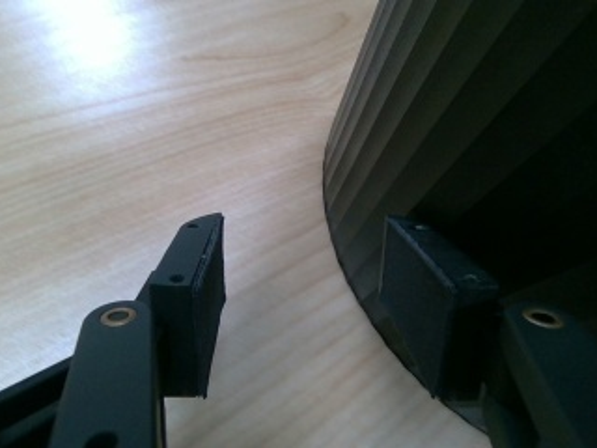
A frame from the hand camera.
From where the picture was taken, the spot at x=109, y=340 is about 2.4 in away.
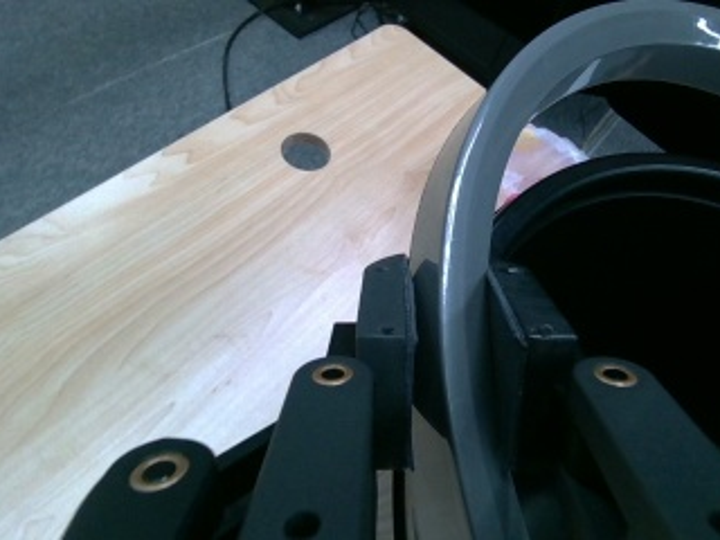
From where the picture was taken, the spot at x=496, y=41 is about 52.0 in away.
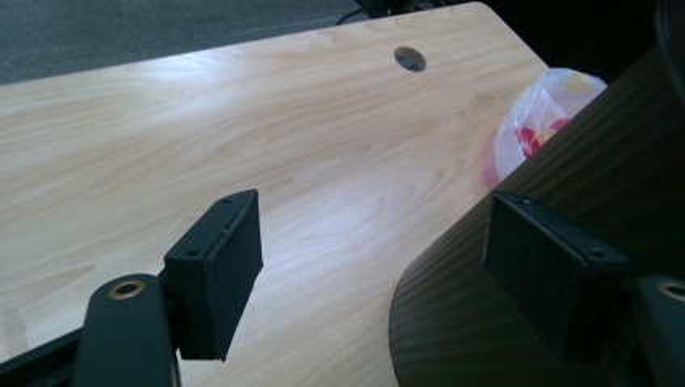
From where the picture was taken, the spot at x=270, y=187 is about 13.1 in away.
